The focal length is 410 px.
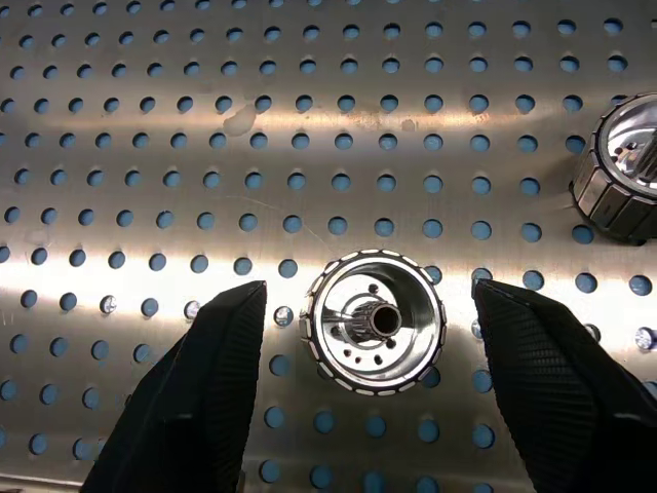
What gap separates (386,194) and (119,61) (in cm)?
15.6

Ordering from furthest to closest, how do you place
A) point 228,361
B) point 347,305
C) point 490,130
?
point 490,130 → point 347,305 → point 228,361

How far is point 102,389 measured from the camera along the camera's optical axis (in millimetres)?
163

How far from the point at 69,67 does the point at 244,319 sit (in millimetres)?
205

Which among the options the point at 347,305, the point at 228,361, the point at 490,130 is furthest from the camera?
the point at 490,130

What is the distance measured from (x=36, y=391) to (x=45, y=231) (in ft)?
0.228

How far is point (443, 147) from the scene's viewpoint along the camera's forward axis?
175 mm

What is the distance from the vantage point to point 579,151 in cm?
16.8

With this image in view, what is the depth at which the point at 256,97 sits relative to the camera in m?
0.193

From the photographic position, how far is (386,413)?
14.6cm

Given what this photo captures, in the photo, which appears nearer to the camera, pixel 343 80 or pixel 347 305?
pixel 347 305

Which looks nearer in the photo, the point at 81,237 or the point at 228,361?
the point at 228,361

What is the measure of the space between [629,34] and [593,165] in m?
0.087

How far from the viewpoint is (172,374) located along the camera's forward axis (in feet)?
0.220

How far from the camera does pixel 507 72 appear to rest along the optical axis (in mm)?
182

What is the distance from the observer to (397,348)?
13.5 centimetres

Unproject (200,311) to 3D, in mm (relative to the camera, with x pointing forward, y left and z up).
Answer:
(85, 25, -14)

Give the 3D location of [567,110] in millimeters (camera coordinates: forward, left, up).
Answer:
(174, -106, 59)

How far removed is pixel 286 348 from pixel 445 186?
0.092 metres

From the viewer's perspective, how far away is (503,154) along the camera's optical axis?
0.562 ft

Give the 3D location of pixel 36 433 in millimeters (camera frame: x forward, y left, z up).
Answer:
(160, 114, -75)

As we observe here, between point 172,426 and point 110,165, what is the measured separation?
165mm

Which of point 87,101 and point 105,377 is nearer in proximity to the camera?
point 105,377
